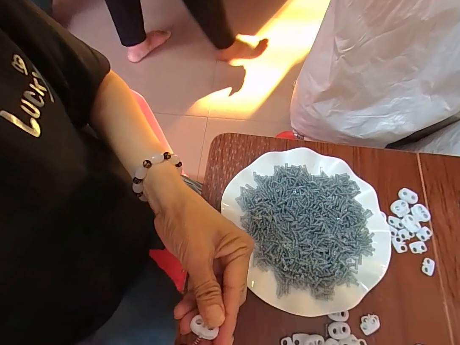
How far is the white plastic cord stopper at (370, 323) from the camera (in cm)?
27.0
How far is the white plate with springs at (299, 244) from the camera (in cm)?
30.5
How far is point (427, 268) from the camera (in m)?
0.29
